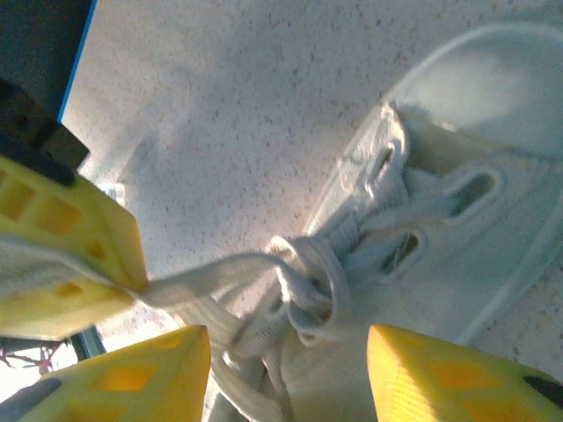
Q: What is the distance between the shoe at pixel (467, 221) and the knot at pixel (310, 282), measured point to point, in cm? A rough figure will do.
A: Around 6 centimeters, point to point.
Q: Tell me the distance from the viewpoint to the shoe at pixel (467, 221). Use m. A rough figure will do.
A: Close to 0.11 meters.
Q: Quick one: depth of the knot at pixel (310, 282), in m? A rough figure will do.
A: Somewhere near 0.12 meters.
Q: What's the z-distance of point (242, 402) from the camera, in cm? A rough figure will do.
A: Around 13 centimeters.
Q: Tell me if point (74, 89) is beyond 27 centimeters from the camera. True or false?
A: True
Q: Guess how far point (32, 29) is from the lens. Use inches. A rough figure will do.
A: Around 21 inches.
